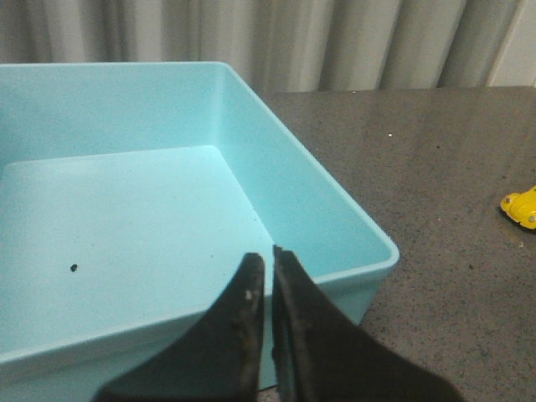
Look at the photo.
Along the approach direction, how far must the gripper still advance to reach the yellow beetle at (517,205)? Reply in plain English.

In the pointing direction, the distance still to close between the jaws and the yellow beetle at (517,205) is 301 millimeters.

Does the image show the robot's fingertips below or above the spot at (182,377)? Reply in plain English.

In the image, the robot's fingertips are above the spot at (182,377).

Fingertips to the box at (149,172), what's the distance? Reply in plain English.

The gap from the gripper tips to the box at (149,172) is around 334 millimeters.

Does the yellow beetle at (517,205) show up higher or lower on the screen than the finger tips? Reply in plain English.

The yellow beetle at (517,205) is higher in the image.

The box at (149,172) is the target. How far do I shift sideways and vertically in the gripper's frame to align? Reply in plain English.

In the gripper frame, pointing the fingers straight at the box at (149,172) calls for a shift of 118 millimeters left and 65 millimeters down.

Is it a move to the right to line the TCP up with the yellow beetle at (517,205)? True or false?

true

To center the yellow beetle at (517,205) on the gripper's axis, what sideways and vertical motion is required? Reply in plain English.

Aligning the claw with the yellow beetle at (517,205) in the end effector's frame takes 267 millimeters right and 103 millimeters down.

